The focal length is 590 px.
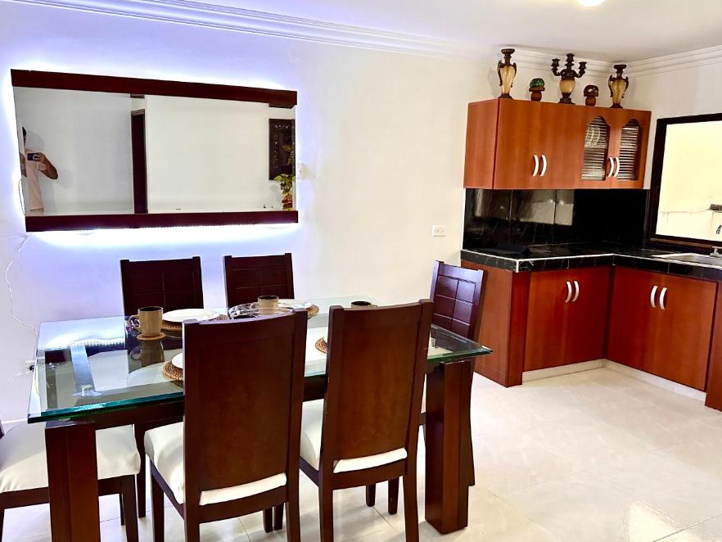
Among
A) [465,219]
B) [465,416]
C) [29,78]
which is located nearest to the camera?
[465,416]

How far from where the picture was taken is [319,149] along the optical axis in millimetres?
3836

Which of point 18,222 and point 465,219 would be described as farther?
point 465,219

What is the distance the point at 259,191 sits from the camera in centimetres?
365

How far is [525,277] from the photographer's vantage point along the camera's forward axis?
402 centimetres

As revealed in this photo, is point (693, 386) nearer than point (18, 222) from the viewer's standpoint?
No

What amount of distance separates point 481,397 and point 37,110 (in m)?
3.10

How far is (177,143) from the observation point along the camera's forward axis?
3.41 metres

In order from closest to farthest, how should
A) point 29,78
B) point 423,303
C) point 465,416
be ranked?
point 423,303
point 465,416
point 29,78

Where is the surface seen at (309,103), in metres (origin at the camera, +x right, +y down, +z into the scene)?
(-0.32, -1.06, 3.76)

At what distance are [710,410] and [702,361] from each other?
12.4 inches

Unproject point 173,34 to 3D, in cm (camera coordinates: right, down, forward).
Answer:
(-105, -132, 334)

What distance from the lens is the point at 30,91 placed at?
303cm

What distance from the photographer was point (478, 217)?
4484 mm

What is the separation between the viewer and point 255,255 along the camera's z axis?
375cm

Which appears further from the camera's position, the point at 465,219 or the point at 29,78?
the point at 465,219

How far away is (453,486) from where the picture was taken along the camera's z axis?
236 cm

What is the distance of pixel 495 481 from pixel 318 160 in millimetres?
2209

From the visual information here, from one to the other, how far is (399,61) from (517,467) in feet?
8.81

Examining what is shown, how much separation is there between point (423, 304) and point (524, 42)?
2.85 metres

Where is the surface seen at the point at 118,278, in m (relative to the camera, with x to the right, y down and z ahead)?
(-1.39, 0.05, 3.37)

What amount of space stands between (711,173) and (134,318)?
13.5 feet

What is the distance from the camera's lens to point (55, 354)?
2161mm
